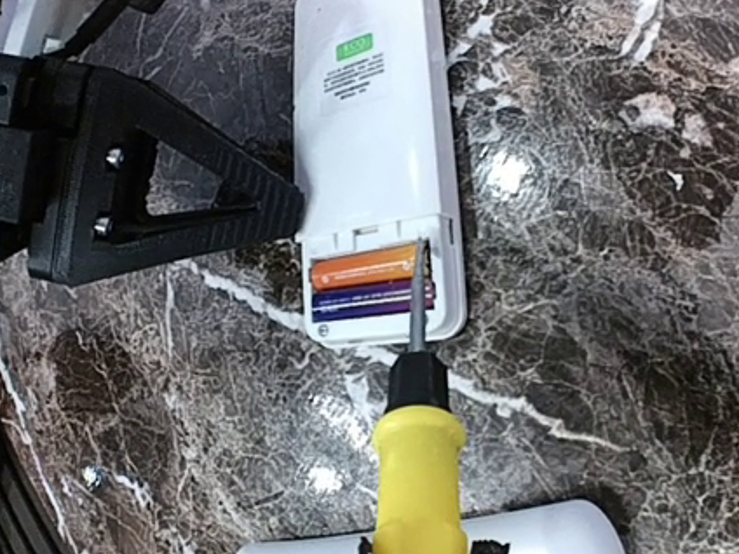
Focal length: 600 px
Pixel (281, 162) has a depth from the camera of 23.0 cm.
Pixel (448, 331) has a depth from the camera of 17.5 cm.
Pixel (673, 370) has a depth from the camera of 14.7 cm.
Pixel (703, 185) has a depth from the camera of 14.7 cm.
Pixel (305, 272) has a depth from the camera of 19.6 cm.
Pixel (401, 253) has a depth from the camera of 17.8 cm.
